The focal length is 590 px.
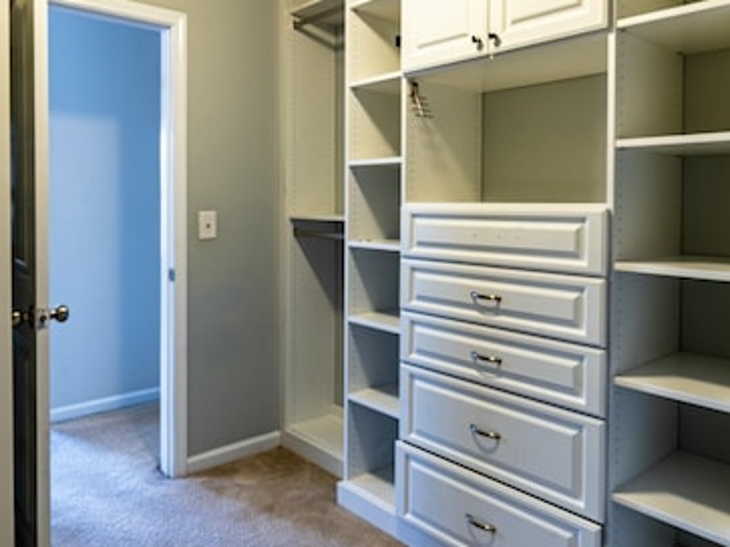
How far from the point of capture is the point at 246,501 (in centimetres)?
263

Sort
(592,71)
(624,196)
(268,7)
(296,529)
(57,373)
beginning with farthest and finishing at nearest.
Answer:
(57,373)
(268,7)
(296,529)
(592,71)
(624,196)

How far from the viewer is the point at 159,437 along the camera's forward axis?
3205 millimetres

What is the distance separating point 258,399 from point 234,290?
59cm

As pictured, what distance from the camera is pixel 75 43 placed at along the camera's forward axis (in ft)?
11.3

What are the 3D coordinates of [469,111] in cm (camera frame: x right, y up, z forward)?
(42, 67, 237)

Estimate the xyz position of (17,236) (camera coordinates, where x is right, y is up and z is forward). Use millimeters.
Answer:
(-1158, 128, 1919)

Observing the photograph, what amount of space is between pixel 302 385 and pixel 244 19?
1.89 metres

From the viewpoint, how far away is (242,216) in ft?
9.54

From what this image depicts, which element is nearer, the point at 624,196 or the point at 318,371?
the point at 624,196

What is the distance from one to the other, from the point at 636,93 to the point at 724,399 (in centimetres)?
84

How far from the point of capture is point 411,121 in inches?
85.4

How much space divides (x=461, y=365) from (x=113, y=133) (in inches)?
111

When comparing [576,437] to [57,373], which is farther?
[57,373]

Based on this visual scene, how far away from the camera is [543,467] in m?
1.83

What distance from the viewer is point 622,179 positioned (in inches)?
65.3

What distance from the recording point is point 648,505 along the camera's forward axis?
1.67m

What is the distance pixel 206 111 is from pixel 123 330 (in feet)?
5.92

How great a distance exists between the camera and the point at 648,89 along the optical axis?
172 cm

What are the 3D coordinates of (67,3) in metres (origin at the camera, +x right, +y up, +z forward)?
(-1.21, 1.10, 2.26)

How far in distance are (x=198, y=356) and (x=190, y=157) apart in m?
0.94

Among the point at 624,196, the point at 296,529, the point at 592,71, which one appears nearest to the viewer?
the point at 624,196

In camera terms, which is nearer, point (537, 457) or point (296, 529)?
point (537, 457)
